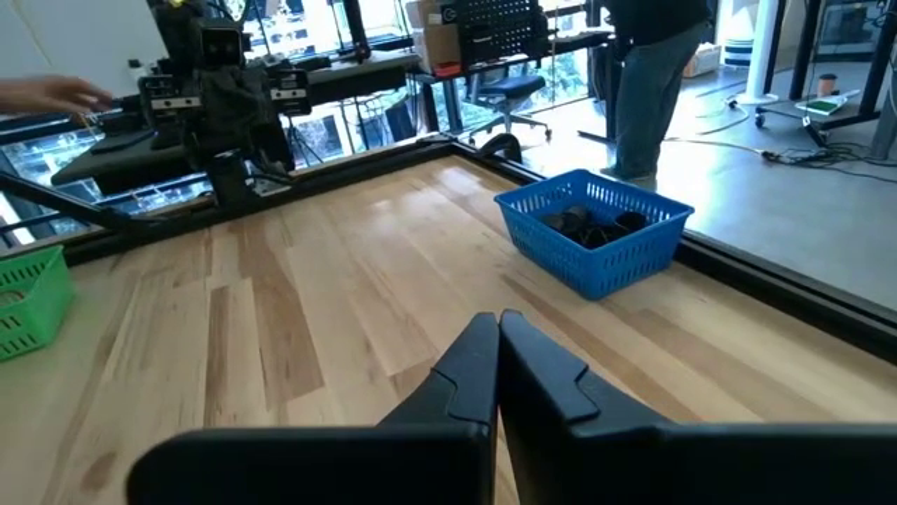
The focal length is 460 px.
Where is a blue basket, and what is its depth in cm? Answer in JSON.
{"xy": [599, 271], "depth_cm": 35.4}
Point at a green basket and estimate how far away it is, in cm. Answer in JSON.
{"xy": [25, 320], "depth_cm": 42.8}
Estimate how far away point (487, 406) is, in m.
0.062
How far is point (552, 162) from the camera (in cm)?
317.0
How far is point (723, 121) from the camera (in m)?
3.440
